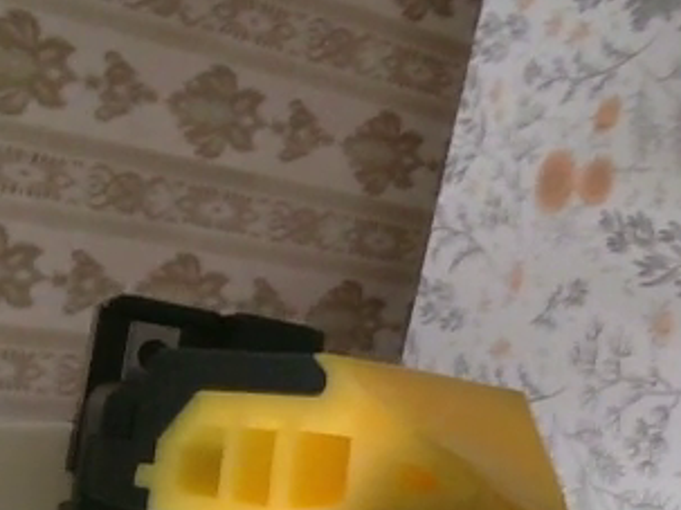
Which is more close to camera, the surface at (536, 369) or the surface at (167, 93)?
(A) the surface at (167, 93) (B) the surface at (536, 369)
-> (B) the surface at (536, 369)
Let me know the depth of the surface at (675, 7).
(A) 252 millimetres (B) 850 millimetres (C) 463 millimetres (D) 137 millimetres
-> (C) 463 millimetres
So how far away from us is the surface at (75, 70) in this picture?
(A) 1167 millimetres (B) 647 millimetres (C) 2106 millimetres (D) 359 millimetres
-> (B) 647 millimetres
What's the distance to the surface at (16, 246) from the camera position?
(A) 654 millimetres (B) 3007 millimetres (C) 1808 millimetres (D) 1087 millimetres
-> (A) 654 millimetres
